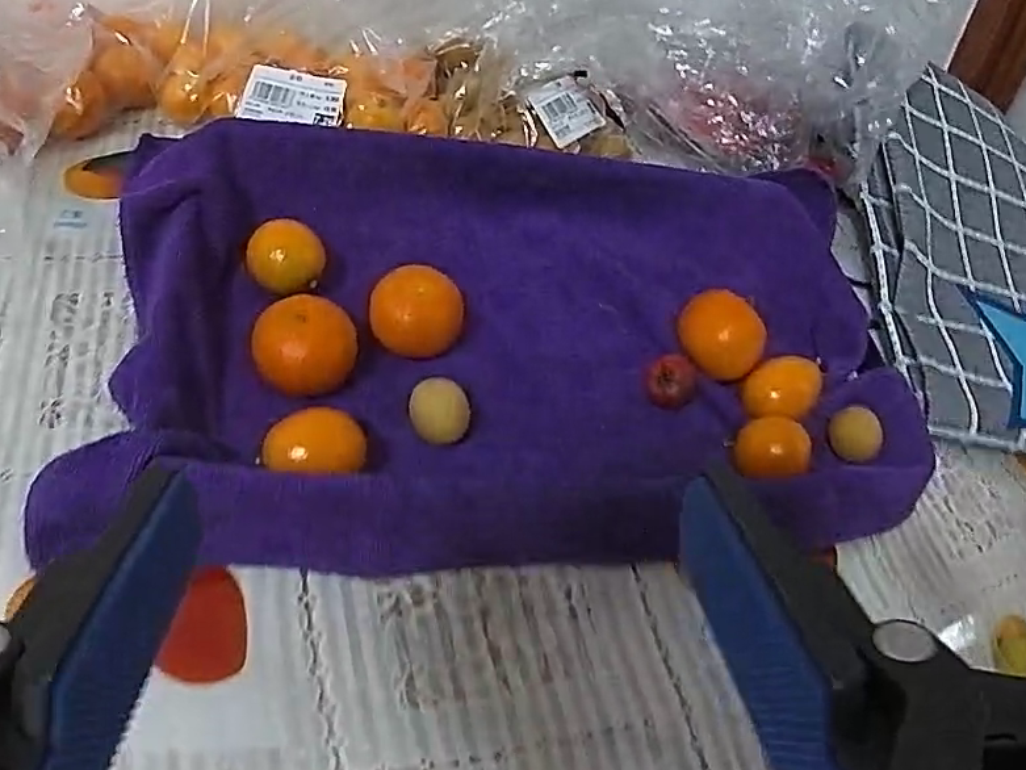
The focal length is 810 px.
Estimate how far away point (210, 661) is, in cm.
23.4
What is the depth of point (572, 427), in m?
0.332
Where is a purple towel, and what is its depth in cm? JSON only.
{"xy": [574, 260], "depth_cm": 40.8}
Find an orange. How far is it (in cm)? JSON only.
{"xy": [305, 343], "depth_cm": 30.4}
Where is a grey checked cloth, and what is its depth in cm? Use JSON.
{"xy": [962, 206], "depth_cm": 46.7}
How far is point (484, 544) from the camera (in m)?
0.273
